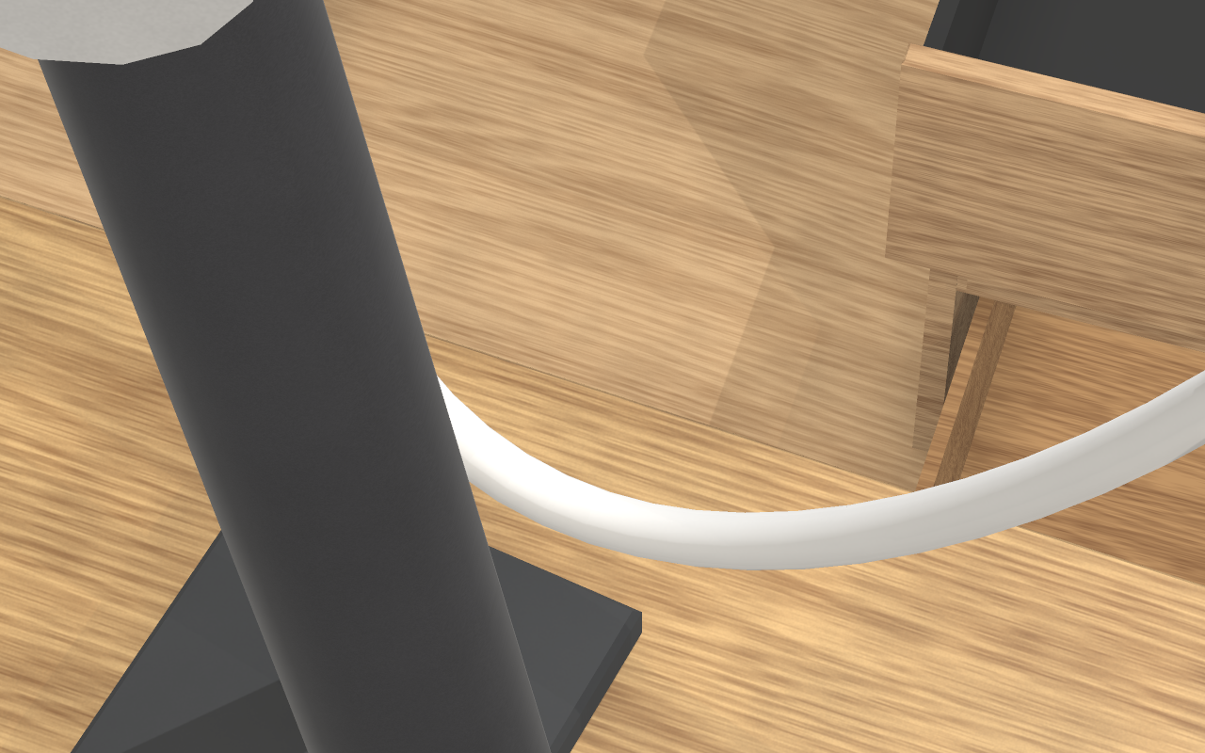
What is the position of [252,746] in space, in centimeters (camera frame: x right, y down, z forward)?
(-9.5, 10.1, 117.5)

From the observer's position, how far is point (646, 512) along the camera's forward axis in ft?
3.42

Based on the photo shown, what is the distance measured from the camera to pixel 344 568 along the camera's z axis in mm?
722

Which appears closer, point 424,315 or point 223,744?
point 223,744

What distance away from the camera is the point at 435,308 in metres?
2.40

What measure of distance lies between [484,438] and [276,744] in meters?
0.16

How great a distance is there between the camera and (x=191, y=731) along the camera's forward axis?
1178mm

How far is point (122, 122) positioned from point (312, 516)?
0.337 feet

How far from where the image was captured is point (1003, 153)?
175.9cm

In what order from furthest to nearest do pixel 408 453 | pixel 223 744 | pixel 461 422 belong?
pixel 223 744
pixel 461 422
pixel 408 453

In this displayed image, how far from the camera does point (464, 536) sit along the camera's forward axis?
29.15 inches

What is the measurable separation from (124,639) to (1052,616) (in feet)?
0.86

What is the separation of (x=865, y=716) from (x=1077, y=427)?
1.15 m

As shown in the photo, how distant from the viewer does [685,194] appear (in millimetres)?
2442

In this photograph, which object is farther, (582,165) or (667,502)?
(582,165)

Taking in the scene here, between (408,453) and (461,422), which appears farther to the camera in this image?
(461,422)

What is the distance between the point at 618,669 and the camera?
1202 mm

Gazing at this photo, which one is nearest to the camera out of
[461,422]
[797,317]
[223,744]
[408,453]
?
[408,453]

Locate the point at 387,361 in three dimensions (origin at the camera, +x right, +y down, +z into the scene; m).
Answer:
(-0.034, -0.002, 0.692)

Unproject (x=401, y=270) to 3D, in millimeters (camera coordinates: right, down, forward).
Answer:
(-32, -17, 690)

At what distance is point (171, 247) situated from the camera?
25.70 inches

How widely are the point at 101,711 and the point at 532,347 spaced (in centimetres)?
120.7
